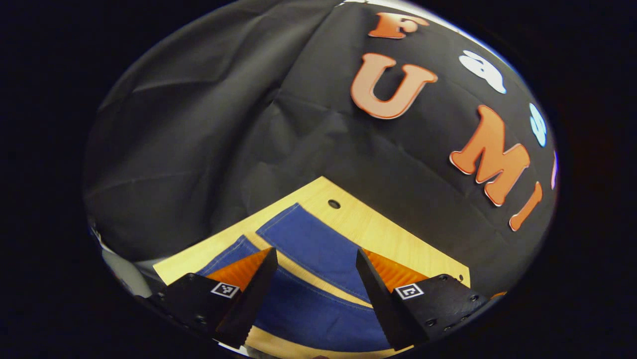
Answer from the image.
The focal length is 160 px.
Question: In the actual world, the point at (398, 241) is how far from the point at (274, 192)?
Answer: approx 0.680 meters

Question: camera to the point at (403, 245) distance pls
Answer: 0.552 meters, roughly.

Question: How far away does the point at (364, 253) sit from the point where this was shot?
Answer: 0.131 meters.

